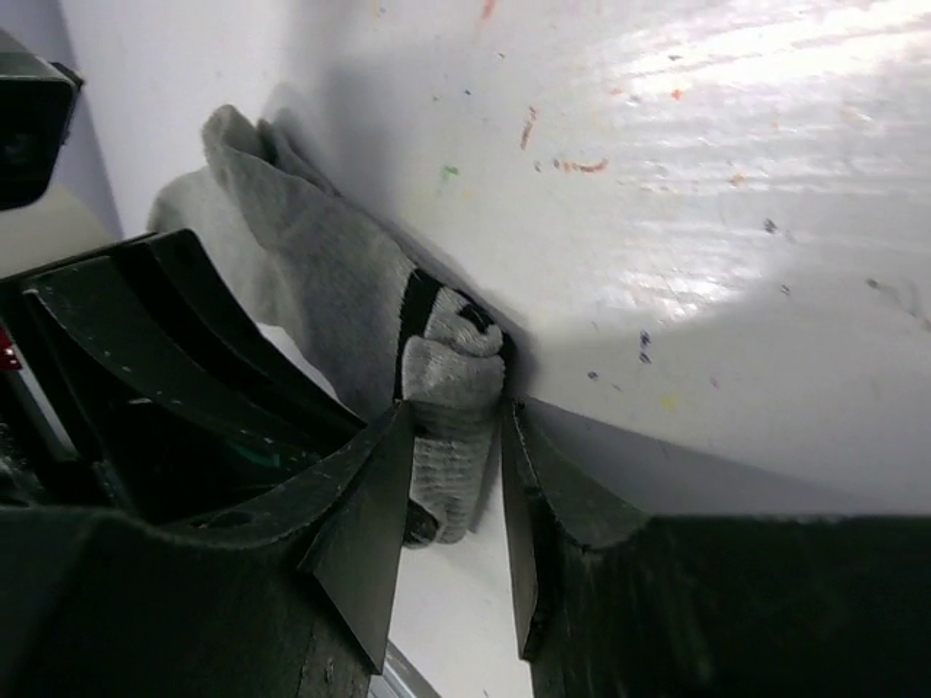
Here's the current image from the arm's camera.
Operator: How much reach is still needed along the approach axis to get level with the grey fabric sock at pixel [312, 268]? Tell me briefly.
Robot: About 6.5 centimetres.
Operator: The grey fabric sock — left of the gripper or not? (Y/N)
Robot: Y
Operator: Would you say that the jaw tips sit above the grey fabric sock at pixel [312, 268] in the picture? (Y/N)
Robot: N.
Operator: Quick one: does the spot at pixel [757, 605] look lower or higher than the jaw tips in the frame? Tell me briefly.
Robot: In the frame, the spot at pixel [757, 605] appears lower than the jaw tips.
